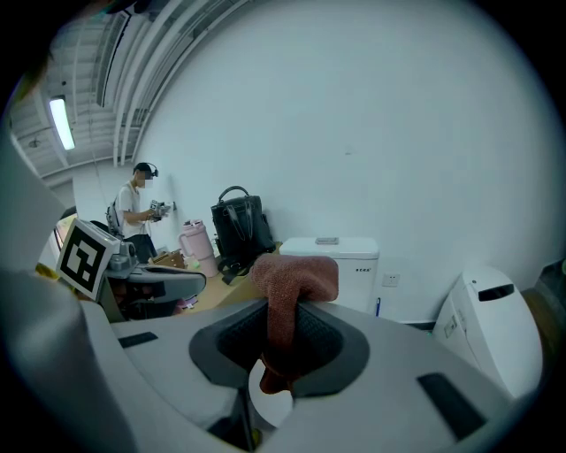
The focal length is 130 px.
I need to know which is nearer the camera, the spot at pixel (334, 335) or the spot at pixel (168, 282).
Going with the spot at pixel (334, 335).
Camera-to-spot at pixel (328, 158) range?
It's 51.0 centimetres away.
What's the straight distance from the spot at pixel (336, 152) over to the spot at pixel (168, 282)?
Around 64.1 centimetres, point to point.
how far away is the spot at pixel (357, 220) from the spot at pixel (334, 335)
The distance is about 57.3 centimetres.
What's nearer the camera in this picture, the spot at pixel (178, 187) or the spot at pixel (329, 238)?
Pretty sure it's the spot at pixel (329, 238).
